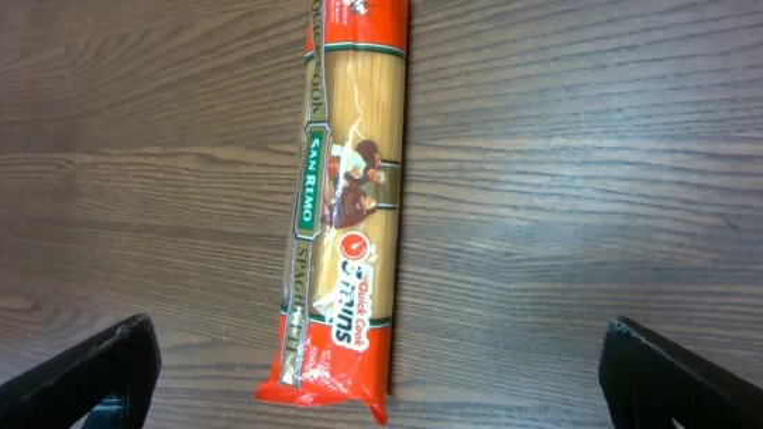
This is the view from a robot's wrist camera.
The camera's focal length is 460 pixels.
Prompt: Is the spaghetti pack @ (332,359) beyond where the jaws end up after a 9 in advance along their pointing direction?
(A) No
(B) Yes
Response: (A)

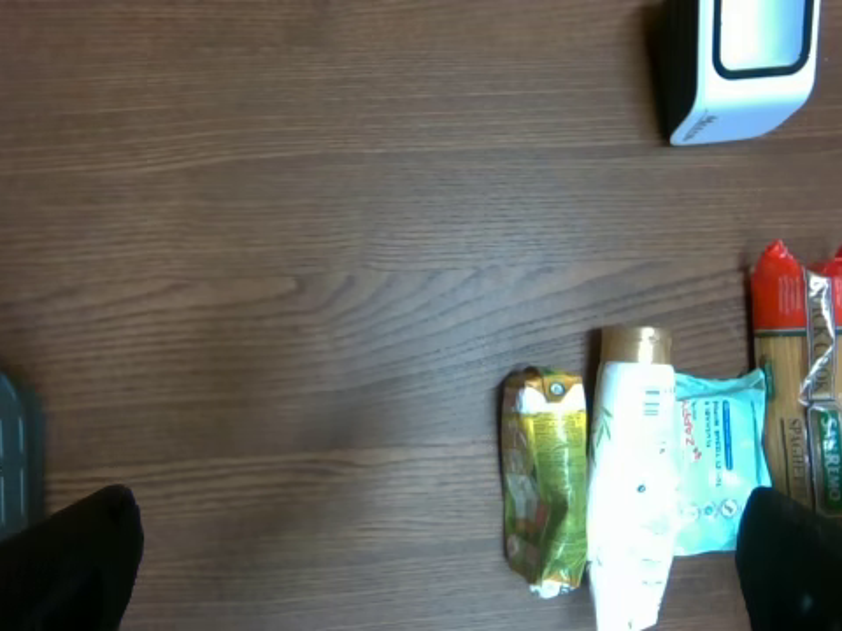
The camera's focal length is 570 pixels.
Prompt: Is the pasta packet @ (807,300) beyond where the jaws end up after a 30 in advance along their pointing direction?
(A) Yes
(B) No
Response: (B)

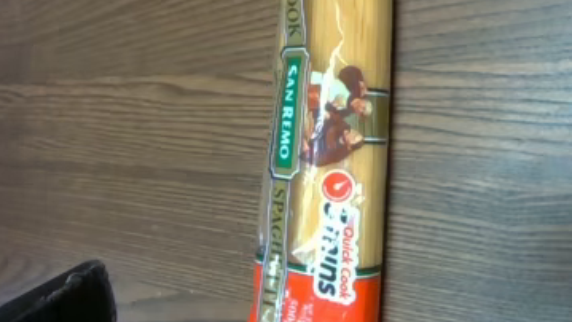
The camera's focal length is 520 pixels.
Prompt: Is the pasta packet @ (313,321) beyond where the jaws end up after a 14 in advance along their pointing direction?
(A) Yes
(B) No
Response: (B)

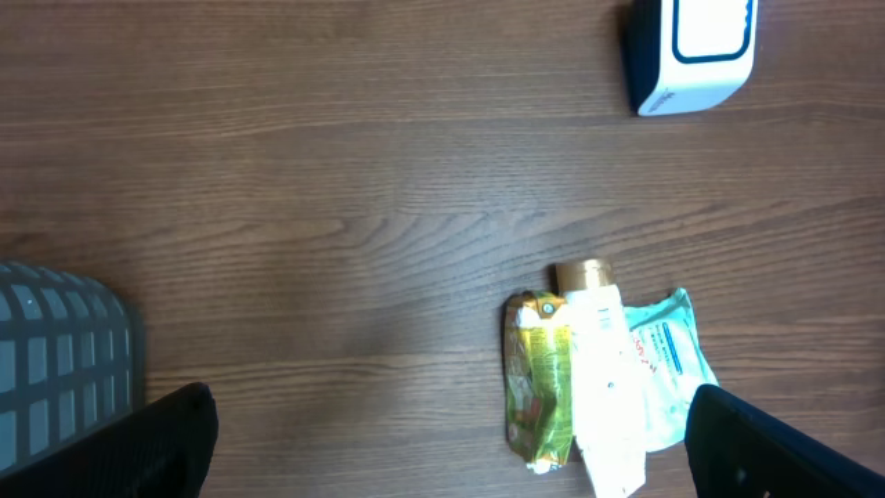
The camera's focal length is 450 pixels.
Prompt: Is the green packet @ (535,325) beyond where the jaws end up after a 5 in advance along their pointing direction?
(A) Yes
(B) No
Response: (A)

